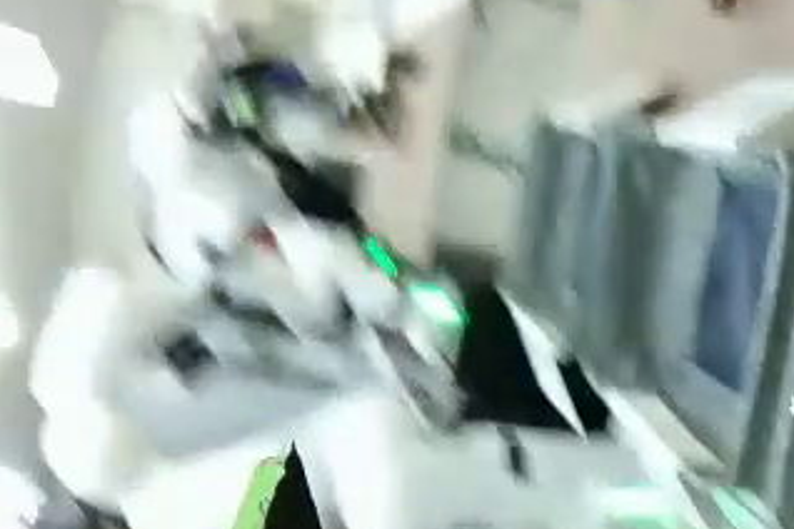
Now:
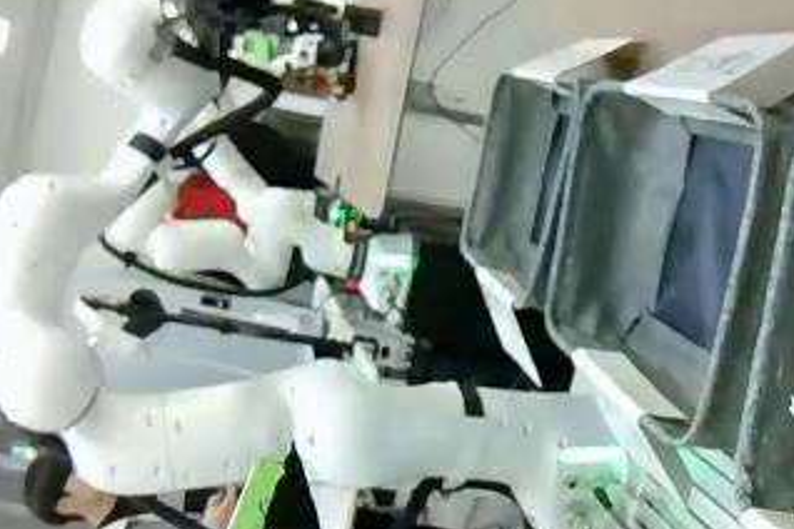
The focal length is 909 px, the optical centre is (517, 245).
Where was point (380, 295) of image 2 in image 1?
[429, 346]
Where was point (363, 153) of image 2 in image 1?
[408, 200]
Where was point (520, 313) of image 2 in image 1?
[561, 360]
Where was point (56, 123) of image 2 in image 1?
[102, 166]
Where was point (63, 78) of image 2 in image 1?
[109, 122]
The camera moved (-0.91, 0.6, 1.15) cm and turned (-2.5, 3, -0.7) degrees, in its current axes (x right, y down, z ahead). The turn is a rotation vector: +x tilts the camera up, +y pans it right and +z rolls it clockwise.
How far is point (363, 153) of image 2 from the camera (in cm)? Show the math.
Match in image 1: (408, 200)
Lens distortion: small
With the camera's turn undone = (408, 200) rotated by (2.5, -3, 0.7) degrees = (360, 158)
Parallax in y = 158 - 153 = 5 px, too small to triangulate
Depth ≈ 236.0 cm
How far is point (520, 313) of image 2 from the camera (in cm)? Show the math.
Match in image 1: (561, 360)
Lens distortion: small
With the camera's turn undone = (561, 360) rotated by (2.5, -3, 0.7) degrees = (512, 320)
Parallax in x = 512 - 520 = -8 px, too small to triangulate
Depth ≈ 88.2 cm
